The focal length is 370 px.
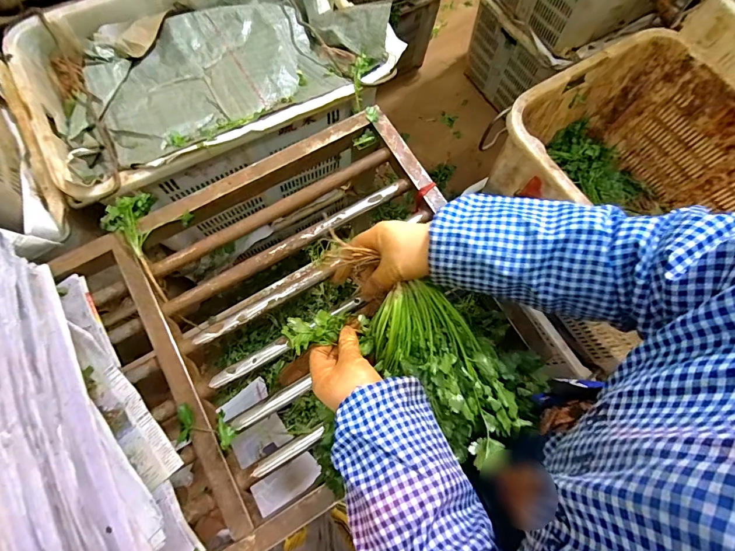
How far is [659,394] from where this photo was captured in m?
0.234

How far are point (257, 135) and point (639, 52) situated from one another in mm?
851

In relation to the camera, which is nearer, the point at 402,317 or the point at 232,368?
the point at 402,317

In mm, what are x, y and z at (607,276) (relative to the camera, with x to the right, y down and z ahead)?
(214, 1, 327)

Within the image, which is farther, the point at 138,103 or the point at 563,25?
the point at 563,25

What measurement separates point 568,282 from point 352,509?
29.6cm

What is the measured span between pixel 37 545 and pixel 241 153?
66.6cm

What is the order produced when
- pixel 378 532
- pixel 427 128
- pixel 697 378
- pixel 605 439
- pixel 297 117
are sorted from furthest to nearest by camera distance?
pixel 427 128
pixel 297 117
pixel 378 532
pixel 605 439
pixel 697 378

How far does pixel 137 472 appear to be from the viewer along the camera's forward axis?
417mm

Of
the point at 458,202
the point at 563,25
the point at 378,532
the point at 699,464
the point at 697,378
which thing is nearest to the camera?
the point at 699,464

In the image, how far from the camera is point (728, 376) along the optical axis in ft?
0.654

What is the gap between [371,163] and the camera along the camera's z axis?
55.9 cm

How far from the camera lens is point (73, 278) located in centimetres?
49.9

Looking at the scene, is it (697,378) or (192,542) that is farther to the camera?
(192,542)

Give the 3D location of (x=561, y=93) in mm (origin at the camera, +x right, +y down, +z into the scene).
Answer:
(422, -396, 797)

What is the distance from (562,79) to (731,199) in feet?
1.664

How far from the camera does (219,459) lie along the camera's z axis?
432 millimetres

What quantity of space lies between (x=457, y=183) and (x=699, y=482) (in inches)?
57.56

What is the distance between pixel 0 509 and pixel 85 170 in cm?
62.2

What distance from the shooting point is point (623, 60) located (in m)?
0.812

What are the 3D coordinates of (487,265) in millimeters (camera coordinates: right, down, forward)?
(120, -10, 367)

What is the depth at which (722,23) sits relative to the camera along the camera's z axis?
2.495 feet

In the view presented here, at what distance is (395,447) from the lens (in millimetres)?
327
